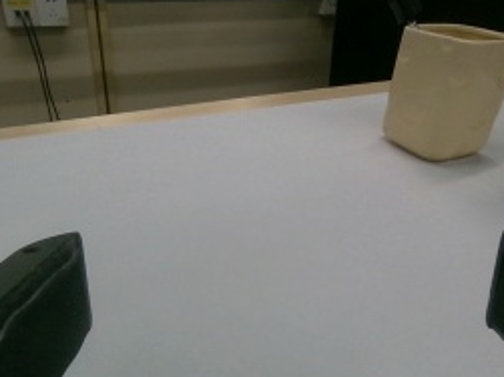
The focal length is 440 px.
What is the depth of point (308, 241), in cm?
29.0
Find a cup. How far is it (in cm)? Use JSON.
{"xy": [456, 61], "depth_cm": 35.5}
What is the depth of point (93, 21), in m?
1.33
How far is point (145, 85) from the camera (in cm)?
153.3
